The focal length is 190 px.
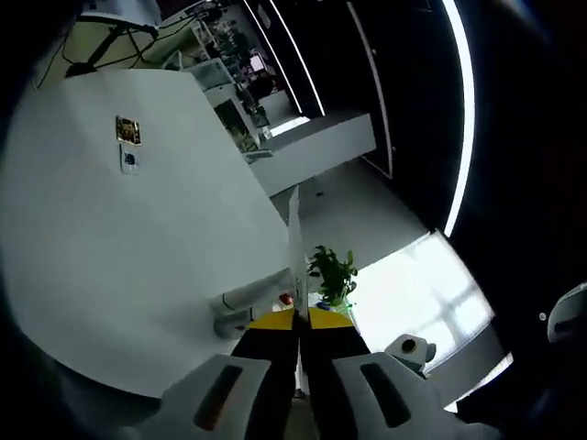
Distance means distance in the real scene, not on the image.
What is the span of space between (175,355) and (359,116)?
11.212 feet

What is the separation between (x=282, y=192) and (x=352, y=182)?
1507 mm

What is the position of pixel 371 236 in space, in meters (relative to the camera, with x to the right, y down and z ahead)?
(1.160, 0.267, 2.910)

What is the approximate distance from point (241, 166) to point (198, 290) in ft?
2.739

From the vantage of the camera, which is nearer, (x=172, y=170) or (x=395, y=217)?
(x=172, y=170)

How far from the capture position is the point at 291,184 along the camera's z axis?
10.861ft

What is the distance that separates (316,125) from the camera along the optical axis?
3026mm

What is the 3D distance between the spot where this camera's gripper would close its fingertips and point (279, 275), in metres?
0.175

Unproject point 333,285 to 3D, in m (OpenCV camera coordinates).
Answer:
(0.215, 0.392, 1.106)

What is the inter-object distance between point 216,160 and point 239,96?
9.658 feet

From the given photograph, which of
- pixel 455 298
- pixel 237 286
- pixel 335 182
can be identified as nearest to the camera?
pixel 237 286

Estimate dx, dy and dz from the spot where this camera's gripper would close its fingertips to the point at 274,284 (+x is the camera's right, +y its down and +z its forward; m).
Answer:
(-0.033, 0.052, 0.171)

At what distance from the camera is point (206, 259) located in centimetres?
36.9

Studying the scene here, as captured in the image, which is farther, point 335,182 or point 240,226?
point 335,182

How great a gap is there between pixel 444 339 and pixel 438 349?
0.479 feet

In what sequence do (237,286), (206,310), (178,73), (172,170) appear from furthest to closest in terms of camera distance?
(178,73)
(237,286)
(172,170)
(206,310)

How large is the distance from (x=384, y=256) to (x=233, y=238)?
2594 millimetres

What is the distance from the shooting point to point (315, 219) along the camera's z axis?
3.518 meters

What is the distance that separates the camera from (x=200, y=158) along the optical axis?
1.762ft

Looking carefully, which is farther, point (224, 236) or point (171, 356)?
point (224, 236)

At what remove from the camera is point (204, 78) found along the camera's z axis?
1264mm

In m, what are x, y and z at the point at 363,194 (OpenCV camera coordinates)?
(1.252, -0.478, 3.512)

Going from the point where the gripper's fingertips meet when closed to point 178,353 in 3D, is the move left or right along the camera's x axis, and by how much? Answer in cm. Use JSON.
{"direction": "left", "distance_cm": 15.9}

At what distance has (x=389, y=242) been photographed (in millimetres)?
2728

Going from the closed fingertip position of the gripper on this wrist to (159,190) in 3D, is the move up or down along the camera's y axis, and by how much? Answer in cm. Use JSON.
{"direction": "up", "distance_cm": 10.7}

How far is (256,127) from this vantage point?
3.482 metres

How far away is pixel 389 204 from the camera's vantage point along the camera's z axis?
315.9 centimetres
